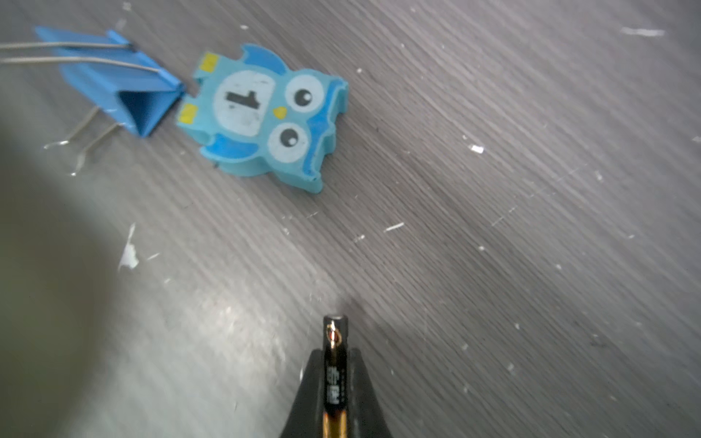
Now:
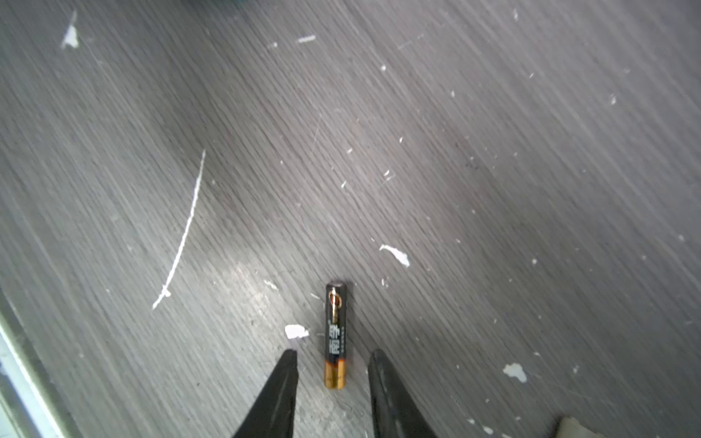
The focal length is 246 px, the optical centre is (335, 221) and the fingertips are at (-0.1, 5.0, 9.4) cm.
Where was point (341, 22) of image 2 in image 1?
[428, 204]
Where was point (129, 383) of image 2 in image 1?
out of view
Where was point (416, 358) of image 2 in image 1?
out of view
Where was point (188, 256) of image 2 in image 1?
out of view
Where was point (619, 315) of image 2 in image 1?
out of view
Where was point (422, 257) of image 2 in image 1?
out of view
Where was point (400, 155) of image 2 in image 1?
[521, 343]
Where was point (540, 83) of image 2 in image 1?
[642, 243]
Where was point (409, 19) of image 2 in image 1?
[497, 193]
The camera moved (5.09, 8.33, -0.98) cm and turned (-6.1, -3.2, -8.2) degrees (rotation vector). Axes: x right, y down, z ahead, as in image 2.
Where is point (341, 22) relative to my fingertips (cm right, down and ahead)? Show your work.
Match in image 1: (428, 204)
Lens distortion: small
Corrected for the turn = (428, 204) rotated by (6.1, 3.2, 8.2) degrees = (449, 192)
Shift in y = 192 - 22 = 170 px
Pixels from centre = 192 - 221 = -29 px
Depth = (focal length * move down - pixels from centre * move ahead) / shift = (246 * 8.33 - (-29) * (-0.98)) / 170 = (2049.18 - 28.42) / 170 = 2020.76 / 170 = 11.9 cm
Right of the camera ~ 0.3 cm
Down from the camera ~ -9.0 cm
Offset = (right, down, depth) - fingertips = (0.3, -9.0, 11.9) - (-0.1, 5.0, 9.4) = (0.4, -14.0, 2.5) cm
Between the fingers? no
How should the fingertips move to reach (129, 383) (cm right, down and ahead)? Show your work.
Match in image 1: out of view, so can't triangulate
Depth by eye ~ 12.3 cm
Right of the camera ~ -10.3 cm
Down from the camera ~ 7.6 cm
Offset = (right, down, depth) - fingertips = (-10.3, 7.6, 12.3) - (-0.1, 5.0, 9.4) = (-10.2, 2.6, 2.9) cm
Between the fingers? no
